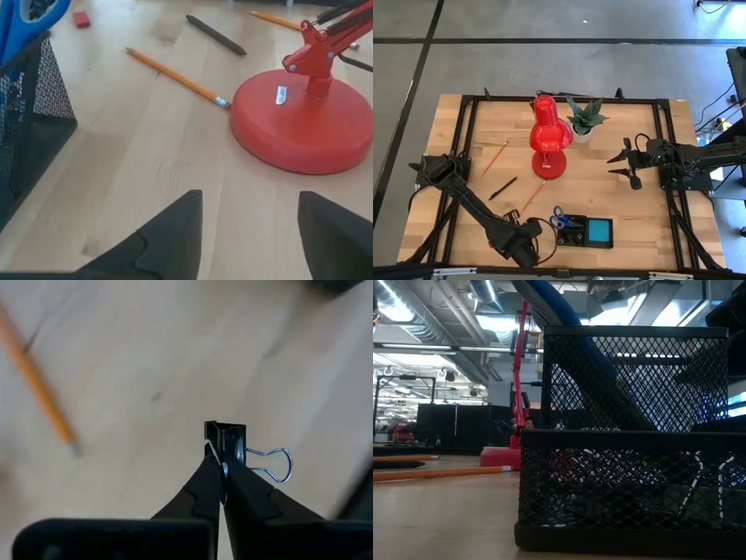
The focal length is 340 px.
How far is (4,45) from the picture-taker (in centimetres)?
27.9

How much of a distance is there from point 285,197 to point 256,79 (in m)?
0.149

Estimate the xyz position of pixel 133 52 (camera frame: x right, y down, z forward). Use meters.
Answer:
(-0.069, -0.115, 0.464)

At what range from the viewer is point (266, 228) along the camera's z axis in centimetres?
25.5

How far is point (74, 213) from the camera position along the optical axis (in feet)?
0.886

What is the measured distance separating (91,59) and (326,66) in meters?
0.291

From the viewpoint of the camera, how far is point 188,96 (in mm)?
392

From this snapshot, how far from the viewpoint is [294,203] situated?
27.4 cm

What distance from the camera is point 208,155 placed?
31.9 centimetres

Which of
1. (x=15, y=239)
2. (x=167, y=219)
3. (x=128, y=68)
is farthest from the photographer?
(x=128, y=68)

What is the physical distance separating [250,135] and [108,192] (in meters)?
0.136

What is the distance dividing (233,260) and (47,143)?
0.637ft

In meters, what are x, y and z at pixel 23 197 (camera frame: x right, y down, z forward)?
(-0.128, 0.046, 0.277)

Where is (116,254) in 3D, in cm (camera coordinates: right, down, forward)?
(-1.4, 2.3, 6.9)

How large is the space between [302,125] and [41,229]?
235 mm

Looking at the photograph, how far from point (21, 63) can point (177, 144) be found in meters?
0.145

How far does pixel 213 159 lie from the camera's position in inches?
12.36

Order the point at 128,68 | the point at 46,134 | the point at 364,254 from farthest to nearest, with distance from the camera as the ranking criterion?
1. the point at 128,68
2. the point at 46,134
3. the point at 364,254

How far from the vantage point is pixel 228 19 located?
56.1 cm

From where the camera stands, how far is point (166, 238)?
0.250 ft

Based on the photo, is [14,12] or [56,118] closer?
[14,12]

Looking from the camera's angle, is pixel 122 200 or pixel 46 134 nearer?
pixel 122 200

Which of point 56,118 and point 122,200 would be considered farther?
point 56,118
